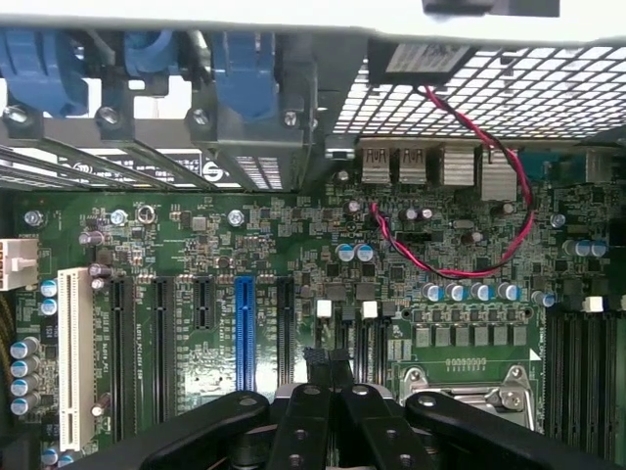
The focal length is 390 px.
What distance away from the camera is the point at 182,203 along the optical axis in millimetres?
195

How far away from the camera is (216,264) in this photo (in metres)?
0.196

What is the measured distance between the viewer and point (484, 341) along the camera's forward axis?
0.198 meters

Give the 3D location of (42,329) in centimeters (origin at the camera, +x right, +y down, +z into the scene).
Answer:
(-13.4, 4.5, 18.9)

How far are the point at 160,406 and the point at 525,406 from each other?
0.625 ft

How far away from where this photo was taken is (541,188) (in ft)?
0.674

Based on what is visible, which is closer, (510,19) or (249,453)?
(510,19)

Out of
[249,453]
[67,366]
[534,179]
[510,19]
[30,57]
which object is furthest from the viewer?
[534,179]

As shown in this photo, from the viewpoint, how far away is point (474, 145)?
0.566 feet

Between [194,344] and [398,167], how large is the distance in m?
0.135

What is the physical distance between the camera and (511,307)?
0.673 feet

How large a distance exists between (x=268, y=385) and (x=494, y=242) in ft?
0.461

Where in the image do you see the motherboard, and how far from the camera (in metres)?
[292, 255], 0.198 metres

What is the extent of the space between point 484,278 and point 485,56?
0.142m

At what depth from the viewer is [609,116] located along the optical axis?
13.3 centimetres

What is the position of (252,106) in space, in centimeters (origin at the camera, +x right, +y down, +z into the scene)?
(-1.2, -2.7, 7.9)

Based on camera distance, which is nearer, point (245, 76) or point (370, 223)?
point (245, 76)

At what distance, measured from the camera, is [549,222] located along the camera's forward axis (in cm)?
20.6
